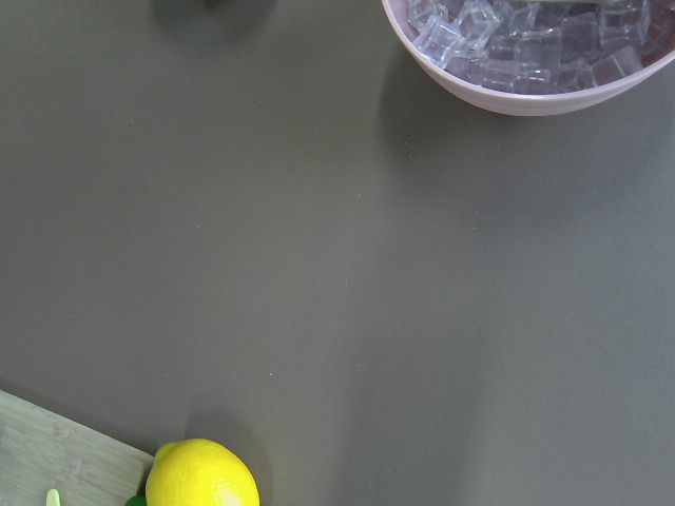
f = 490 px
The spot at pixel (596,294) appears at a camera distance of 33 centimetres.
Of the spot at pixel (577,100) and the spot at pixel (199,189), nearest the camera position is the spot at pixel (577,100).
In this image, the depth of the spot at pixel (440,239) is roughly 36 centimetres.
